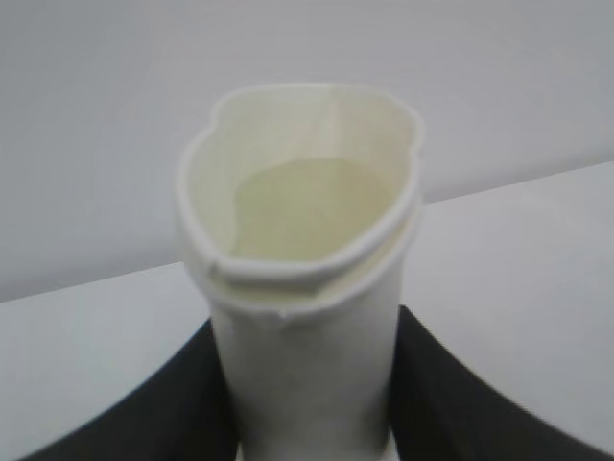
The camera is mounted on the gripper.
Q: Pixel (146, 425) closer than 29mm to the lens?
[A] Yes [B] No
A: [B]
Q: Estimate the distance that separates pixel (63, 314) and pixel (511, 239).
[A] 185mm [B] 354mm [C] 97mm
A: [B]
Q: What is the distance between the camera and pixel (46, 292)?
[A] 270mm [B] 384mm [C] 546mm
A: [B]
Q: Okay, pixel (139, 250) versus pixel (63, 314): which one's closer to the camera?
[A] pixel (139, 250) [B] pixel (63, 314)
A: [B]
